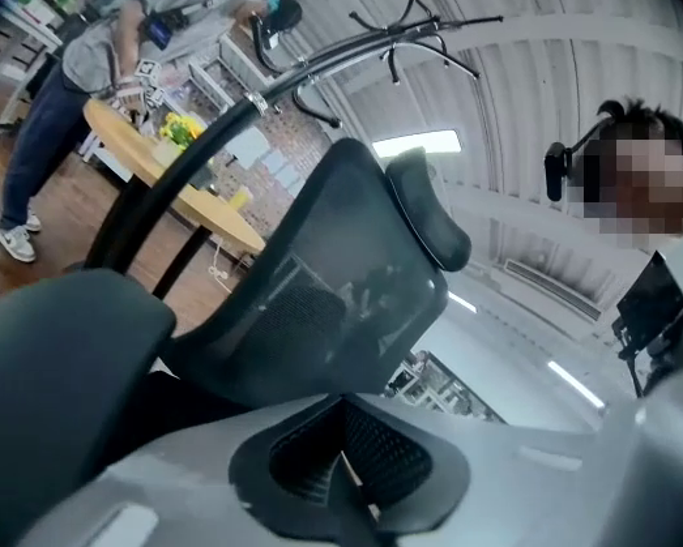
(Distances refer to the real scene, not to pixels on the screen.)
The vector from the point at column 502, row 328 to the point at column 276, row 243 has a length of 4.14 m.
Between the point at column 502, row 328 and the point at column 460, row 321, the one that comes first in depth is the point at column 502, row 328.
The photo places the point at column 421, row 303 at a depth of 0.49 m.
